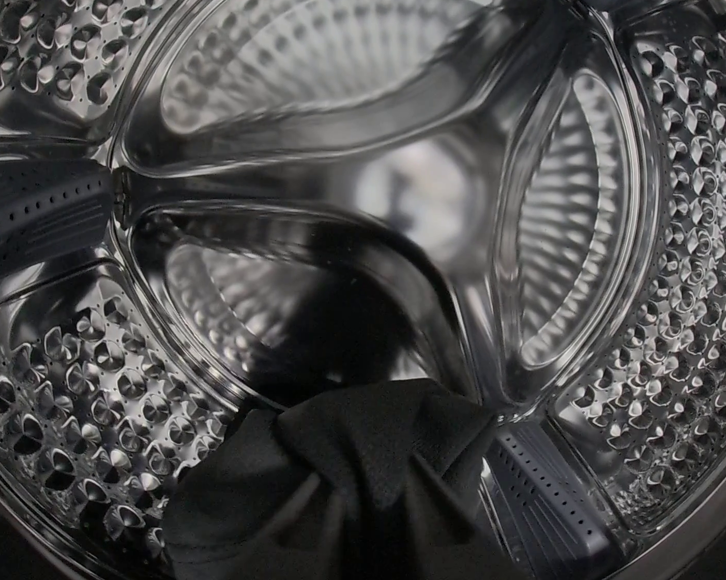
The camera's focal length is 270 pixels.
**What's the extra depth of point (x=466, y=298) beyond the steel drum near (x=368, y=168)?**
My estimate is 30 mm.

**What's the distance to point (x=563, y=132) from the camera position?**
It's about 172 mm away.

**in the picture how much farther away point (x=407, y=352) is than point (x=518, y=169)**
Around 63 mm, I think.

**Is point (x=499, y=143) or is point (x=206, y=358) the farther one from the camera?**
Point (x=206, y=358) is the more distant one.

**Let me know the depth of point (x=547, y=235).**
It's about 203 mm away.

